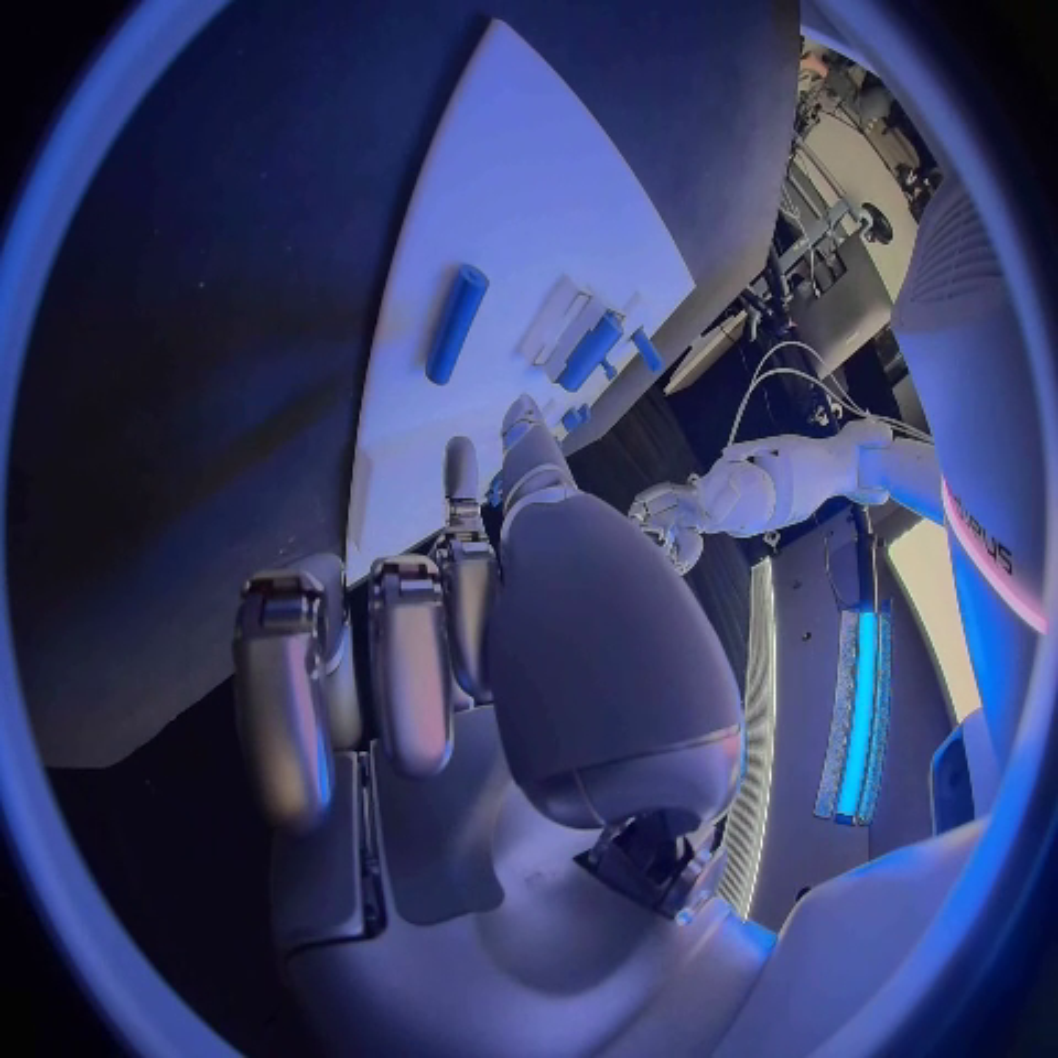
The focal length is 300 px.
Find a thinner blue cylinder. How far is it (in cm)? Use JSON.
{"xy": [463, 298], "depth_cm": 10.8}
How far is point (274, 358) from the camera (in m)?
0.082
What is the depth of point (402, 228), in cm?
8.0
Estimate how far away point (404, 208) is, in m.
0.076
